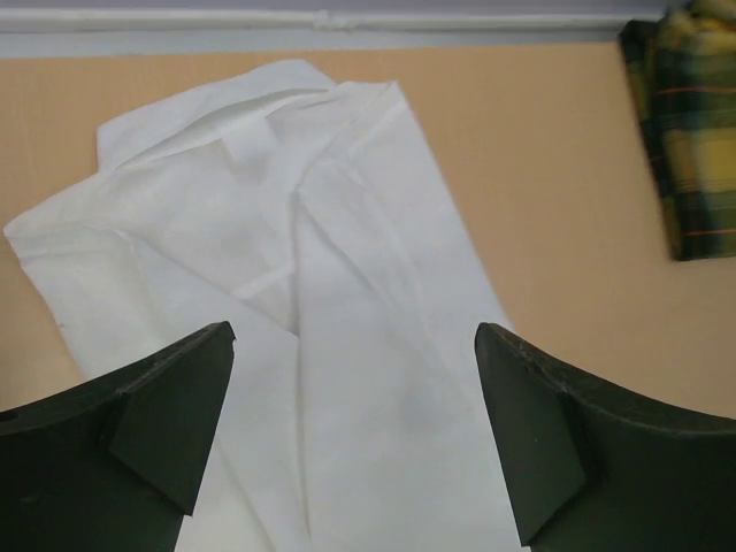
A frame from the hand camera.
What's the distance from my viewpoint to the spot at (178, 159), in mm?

The depth is 291 millimeters.

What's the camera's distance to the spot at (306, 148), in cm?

It's 31.8 centimeters away.

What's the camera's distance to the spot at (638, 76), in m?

The depth is 0.425 meters.

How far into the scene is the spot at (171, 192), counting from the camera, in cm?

Somewhere near 28.7 centimeters.

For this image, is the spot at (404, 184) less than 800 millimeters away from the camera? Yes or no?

Yes.

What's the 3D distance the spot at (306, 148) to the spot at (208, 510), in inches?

I get 9.6 inches.

